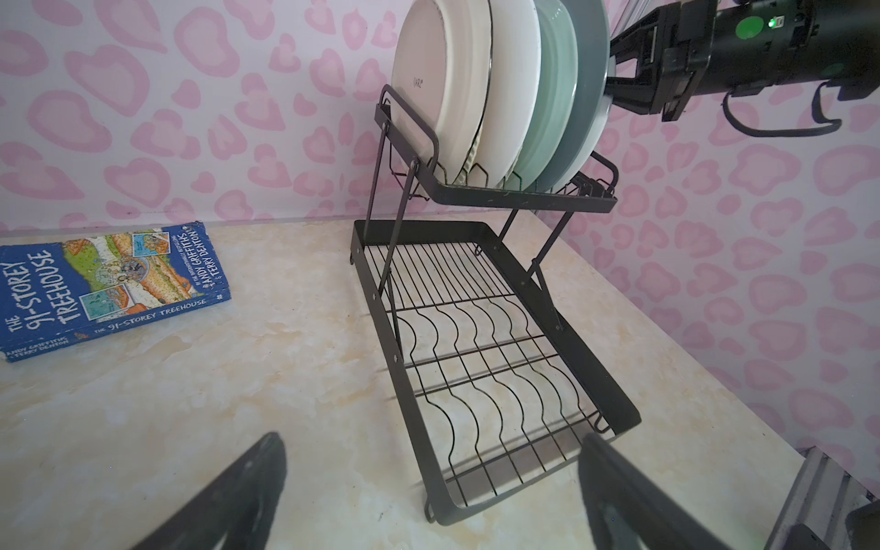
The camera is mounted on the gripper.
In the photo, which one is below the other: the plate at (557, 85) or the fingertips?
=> The fingertips
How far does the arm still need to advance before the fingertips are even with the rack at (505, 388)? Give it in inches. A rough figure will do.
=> 10 inches
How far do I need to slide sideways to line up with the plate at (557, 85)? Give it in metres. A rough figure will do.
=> Right: 0.12 metres
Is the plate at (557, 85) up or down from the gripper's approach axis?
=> Up
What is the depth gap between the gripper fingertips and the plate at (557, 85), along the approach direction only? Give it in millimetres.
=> 252 millimetres
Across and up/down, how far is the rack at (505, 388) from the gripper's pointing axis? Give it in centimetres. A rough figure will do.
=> Right: 12 centimetres and down: 25 centimetres
